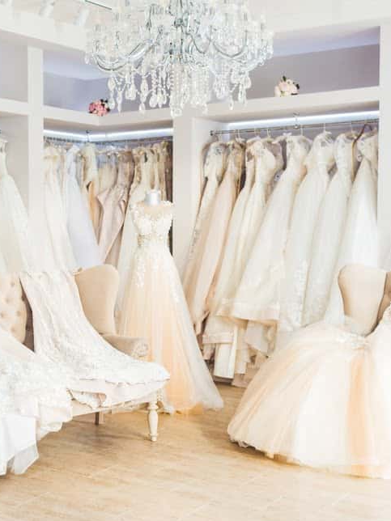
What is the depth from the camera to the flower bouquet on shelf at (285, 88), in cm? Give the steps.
Opposite edges: (274, 87), (299, 87)
Physical size parallel to the image plane ~ 18.7 cm
Size in the image = 299 - 274 = 25 px
Focal length ~ 860 px
Depth = focal length * physical size / size in the image = 860 * 18.7 / 25 = 643.3 cm
